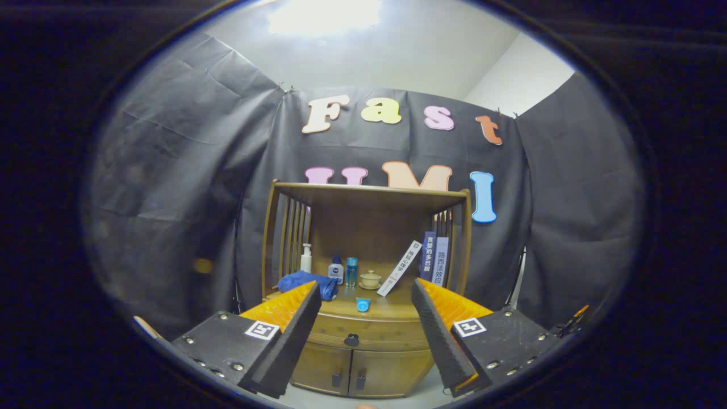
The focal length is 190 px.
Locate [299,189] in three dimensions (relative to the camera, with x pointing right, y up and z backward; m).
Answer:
(-0.198, 0.076, -0.512)

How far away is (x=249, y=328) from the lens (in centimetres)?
5.7

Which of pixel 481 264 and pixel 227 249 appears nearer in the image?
pixel 227 249

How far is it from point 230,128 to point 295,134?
0.424 metres

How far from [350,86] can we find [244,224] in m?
1.289

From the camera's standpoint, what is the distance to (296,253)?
653 millimetres

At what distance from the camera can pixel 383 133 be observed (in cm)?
97.1

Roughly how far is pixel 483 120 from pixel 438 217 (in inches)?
39.19

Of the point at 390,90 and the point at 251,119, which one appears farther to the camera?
the point at 390,90

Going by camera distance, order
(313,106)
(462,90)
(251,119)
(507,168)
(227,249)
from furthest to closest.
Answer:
(462,90), (313,106), (507,168), (251,119), (227,249)

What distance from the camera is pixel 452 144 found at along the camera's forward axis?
940 millimetres

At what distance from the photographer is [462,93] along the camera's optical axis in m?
1.193

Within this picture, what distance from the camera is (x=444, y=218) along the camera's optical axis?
2.014ft

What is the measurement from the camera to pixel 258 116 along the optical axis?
82.2cm

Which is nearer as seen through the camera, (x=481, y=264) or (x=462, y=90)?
(x=481, y=264)

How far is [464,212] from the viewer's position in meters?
0.454

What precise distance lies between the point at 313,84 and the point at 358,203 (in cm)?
132.0

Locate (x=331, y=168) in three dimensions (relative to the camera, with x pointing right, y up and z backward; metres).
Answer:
(-0.183, 0.253, -0.914)

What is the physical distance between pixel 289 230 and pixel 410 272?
0.512m

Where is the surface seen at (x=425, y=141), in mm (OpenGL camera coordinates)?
(329, 463, -952)

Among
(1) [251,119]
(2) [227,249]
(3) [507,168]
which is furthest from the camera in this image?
(3) [507,168]

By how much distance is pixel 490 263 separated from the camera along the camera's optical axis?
0.778 m

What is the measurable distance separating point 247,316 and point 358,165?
0.912 metres
